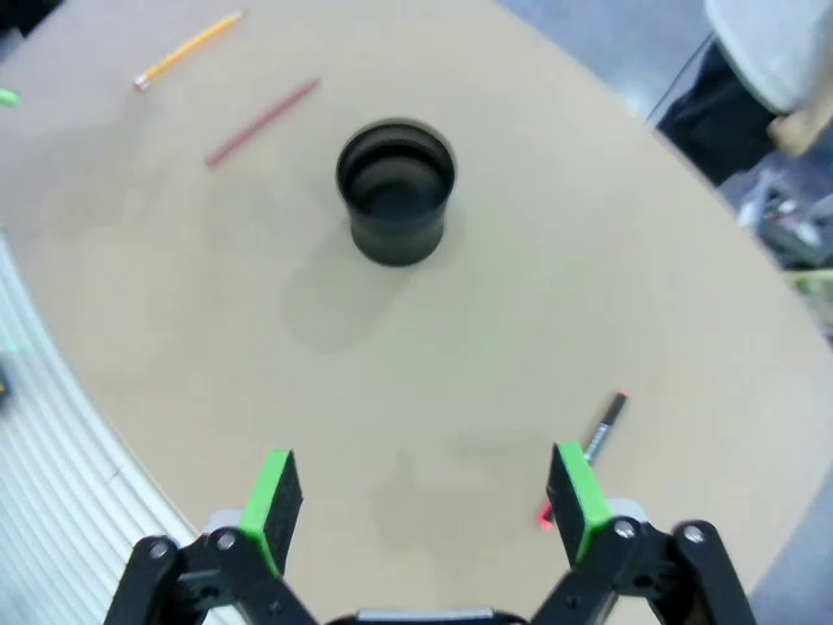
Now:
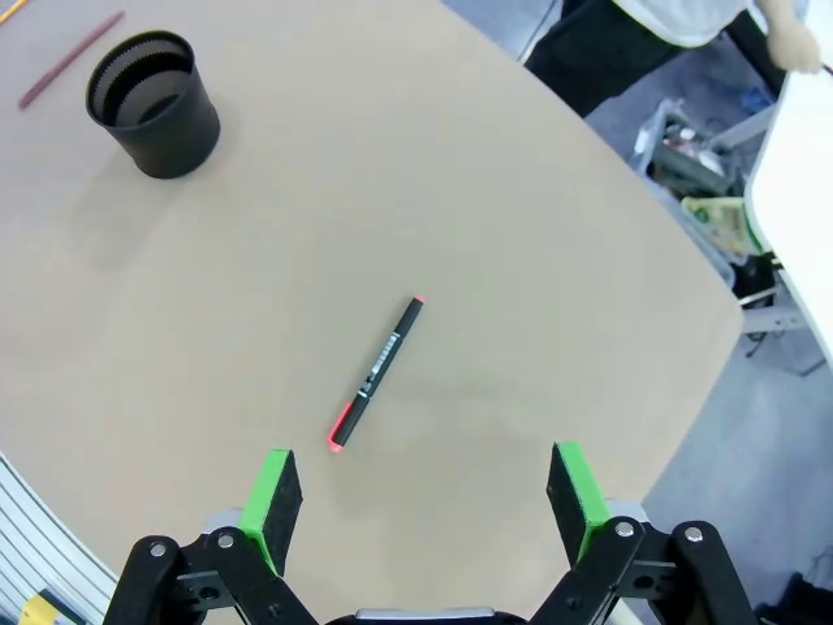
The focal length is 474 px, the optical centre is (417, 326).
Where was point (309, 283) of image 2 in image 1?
[531, 376]
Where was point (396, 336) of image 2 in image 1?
[605, 427]
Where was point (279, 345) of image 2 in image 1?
[501, 432]
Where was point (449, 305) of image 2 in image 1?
[646, 399]
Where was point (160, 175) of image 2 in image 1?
[387, 260]
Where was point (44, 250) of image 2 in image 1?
[250, 319]
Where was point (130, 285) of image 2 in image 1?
[354, 366]
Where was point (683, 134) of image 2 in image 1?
[784, 207]
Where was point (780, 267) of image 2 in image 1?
out of view
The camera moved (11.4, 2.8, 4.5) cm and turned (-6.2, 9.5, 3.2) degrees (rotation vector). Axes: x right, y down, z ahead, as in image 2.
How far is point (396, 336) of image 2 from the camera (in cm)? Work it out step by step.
In image 1: (605, 427)
Lens distortion: too large to triangulate
Depth: about 35.9 cm
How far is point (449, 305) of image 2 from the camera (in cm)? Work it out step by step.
In image 1: (646, 399)
Lens distortion: too large to triangulate
Depth: about 37.9 cm
